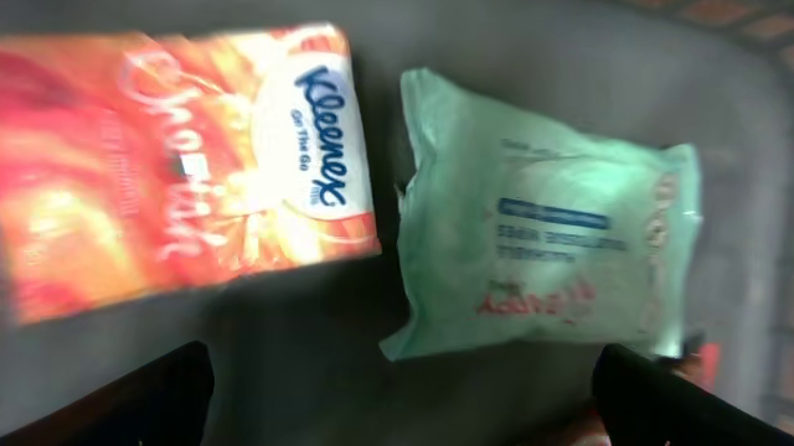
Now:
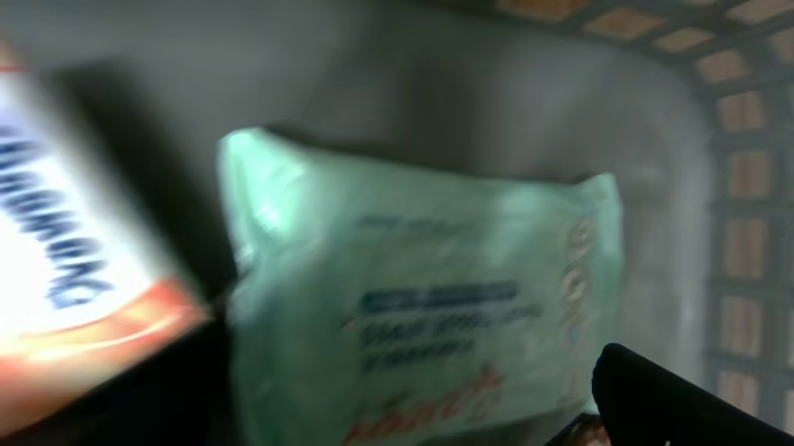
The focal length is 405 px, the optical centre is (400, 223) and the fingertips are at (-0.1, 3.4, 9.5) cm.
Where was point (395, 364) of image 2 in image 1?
[518, 257]
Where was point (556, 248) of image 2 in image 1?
[643, 195]
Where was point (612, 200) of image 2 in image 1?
[692, 164]
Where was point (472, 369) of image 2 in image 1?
[571, 279]
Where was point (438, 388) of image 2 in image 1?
[546, 287]
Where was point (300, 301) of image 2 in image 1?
[453, 195]
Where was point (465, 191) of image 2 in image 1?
[578, 135]
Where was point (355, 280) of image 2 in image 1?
[494, 186]
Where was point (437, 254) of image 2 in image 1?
[553, 180]
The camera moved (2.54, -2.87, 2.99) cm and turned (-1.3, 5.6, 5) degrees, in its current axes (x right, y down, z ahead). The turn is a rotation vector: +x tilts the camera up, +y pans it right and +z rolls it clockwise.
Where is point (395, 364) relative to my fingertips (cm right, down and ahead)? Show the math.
Same point in image 1: (518, 257)
Lens distortion: small
Without the rotation = (518, 257) rotated by (1.3, -5.6, -5) degrees = (478, 239)
Parallax in y = 239 - 364 = -125 px
Pixels from centre = 239 - 223 = 16 px
Depth = (focal length · move down - pixels from centre · move ahead) / parallax = (405 · (-2.87) - 16 · 2.99) / (-125) = (-1162.35 - 47.84) / (-125) = -1210.19 / (-125) = 9.7 cm
Right of the camera = (x - centre x) · depth / focal length = (395 - 400) · 9.7 / 405 = -0.1 cm
Down from the camera = (y - centre y) · depth / focal length = (364 - 223) · 9.7 / 405 = 3.4 cm
From the fingertips = (right, down, depth) - fingertips = (-0.1, 3.4, 9.7) - (-0.1, 3.4, 9.5) = (0.0, 0.0, 0.2) cm
Between the fingers? yes
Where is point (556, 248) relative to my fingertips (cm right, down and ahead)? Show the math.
Same point in image 1: (643, 195)
Lens distortion: small
Without the rotation = (643, 195) rotated by (1.3, -5.6, -5) degrees = (589, 169)
Parallax in y = 169 - 248 = -79 px
Pixels from centre = 169 - 223 = -54 px
Depth = (focal length · move down - pixels from centre · move ahead) / parallax = (405 · (-2.87) - (-54) · 2.99) / (-79) = (-1162.35 - (-161.46)) / (-79) = -1000.89 / (-79) = 12.7 cm
Right of the camera = (x - centre x) · depth / focal length = (556 - 400) · 12.7 / 405 = 4.9 cm
Down from the camera = (y - centre y) · depth / focal length = (248 - 223) · 12.7 / 405 = 0.8 cm
From the fingertips = (right, down, depth) - fingertips = (4.9, 0.8, 12.7) - (-0.1, 3.4, 9.5) = (5.0, -2.6, 3.2) cm
Between the fingers? no
